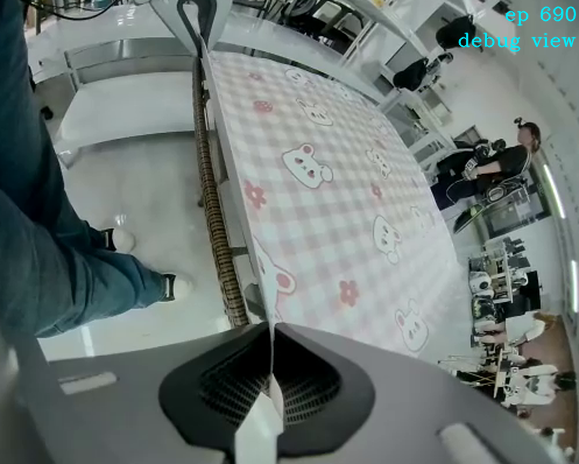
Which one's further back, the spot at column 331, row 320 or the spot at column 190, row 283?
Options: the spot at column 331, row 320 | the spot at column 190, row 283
the spot at column 190, row 283
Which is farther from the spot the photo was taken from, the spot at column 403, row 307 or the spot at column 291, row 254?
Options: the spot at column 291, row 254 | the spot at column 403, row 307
the spot at column 403, row 307
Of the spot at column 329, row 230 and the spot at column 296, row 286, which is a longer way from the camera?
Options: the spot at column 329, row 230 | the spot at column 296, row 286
the spot at column 329, row 230
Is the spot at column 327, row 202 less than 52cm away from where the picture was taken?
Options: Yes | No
Yes
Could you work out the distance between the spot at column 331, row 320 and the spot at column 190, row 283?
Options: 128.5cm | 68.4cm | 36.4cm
68.4cm
